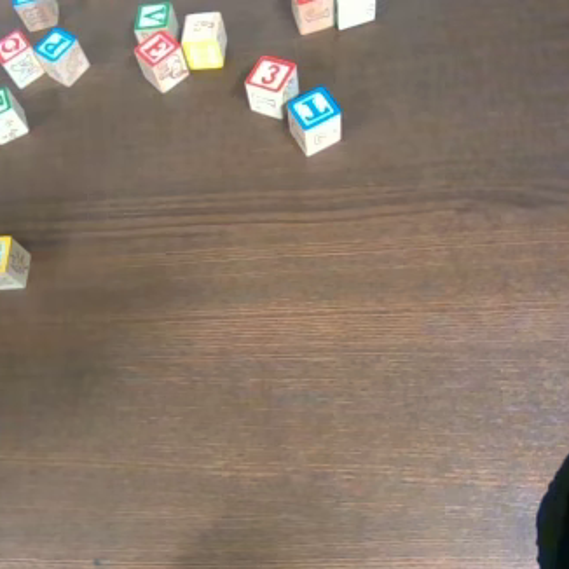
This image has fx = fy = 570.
[request] how wide would u say the blue-lettered cube located at (313, 107) is
[reply] 3.8 centimeters
[request] So how far away from us is the yellow-faced cube located at (2, 262) in this picture?
[reply] 42.2 centimeters
[request] Let me check the distance from the blue-lettered cube located at (313, 107) to the yellow-faced cube located at (2, 262).
[reply] 25.7 centimeters
